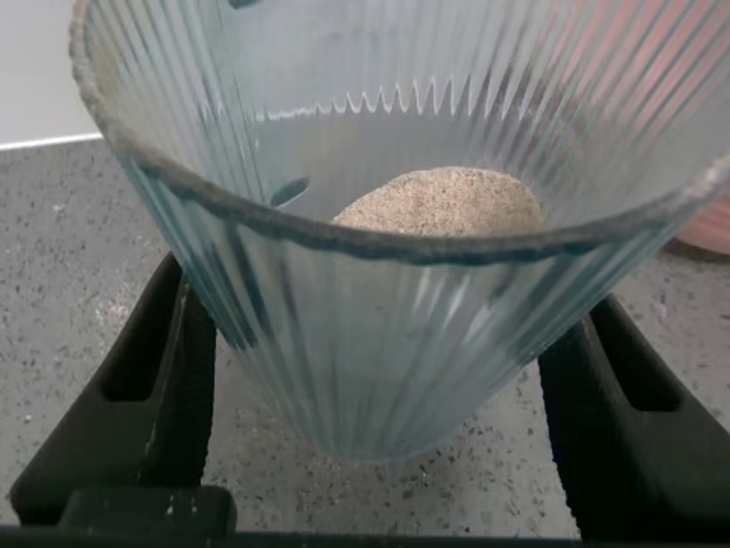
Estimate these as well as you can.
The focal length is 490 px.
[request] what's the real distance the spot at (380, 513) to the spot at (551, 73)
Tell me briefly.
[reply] roughly 0.158 metres
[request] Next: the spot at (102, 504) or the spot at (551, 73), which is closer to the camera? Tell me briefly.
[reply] Closer: the spot at (102, 504)
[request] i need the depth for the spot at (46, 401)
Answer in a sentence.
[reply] Its depth is about 0.212 metres.
